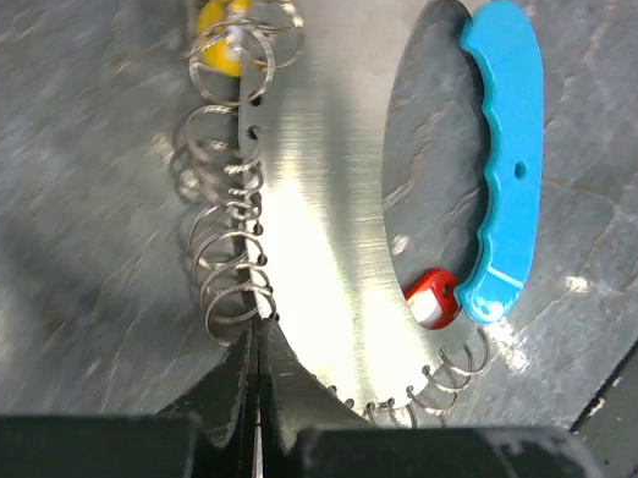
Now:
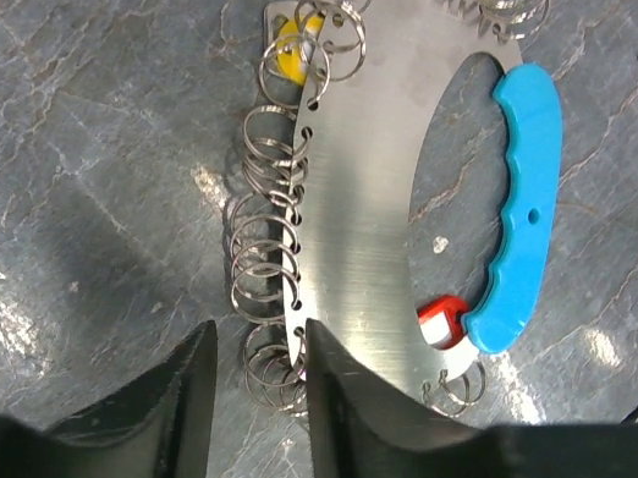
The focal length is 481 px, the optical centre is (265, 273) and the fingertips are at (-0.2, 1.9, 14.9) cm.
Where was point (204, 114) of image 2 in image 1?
[113, 145]
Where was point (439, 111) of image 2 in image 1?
[400, 77]
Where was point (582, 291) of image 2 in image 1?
[552, 266]
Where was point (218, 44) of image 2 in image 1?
[116, 61]
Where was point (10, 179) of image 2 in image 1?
out of view
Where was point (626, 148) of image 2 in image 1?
[585, 110]
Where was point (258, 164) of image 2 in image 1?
[209, 170]
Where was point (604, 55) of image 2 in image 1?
[555, 12]
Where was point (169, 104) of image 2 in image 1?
[69, 139]
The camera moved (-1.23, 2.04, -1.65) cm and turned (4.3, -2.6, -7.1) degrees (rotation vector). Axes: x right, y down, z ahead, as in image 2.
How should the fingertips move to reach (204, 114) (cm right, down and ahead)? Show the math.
Same point in image 1: (113, 145)
Lens distortion: small
Without the rotation = (113, 145) rotated by (-4.3, 2.6, 7.1) degrees = (153, 168)
Parallax in y = 168 - 114 = 54 px
Pixels from centre = 168 - 273 = -105 px
Depth = (focal length * move down - pixels from centre * move ahead) / parallax = (481 * 2.04 - (-105) * (-1.65)) / 54 = (981.24 - 173.25) / 54 = 807.99 / 54 = 15.0 cm
Right of the camera = (x - centre x) * depth / focal length = (204 - 265) * 15.0 / 481 = -1.9 cm
Down from the camera = (y - centre y) * depth / focal length = (114 - 273) * 15.0 / 481 = -5.0 cm
From the fingertips = (right, down, depth) - fingertips = (-1.9, -5.0, 15.0) - (-0.2, 1.9, 14.9) = (-1.7, -6.9, 0.1) cm
Between the fingers? no
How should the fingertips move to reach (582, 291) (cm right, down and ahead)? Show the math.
Same point in image 1: (552, 266)
Lens distortion: small
Without the rotation = (552, 266) rotated by (-4.3, 2.6, 7.1) degrees = (580, 341)
Parallax in y = 341 - 291 = 50 px
Pixels from centre = 341 - 273 = 68 px
Depth = (focal length * move down - pixels from centre * move ahead) / parallax = (481 * 2.04 - 68 * (-1.65)) / 50 = (981.24 - (-112.2)) / 50 = 1093.44 / 50 = 21.9 cm
Right of the camera ~ 14.7 cm
Down from the camera ~ 0.8 cm
From the fingertips = (right, down, depth) - fingertips = (14.7, 0.8, 21.9) - (-0.2, 1.9, 14.9) = (14.9, -1.1, 7.0) cm
Between the fingers? no
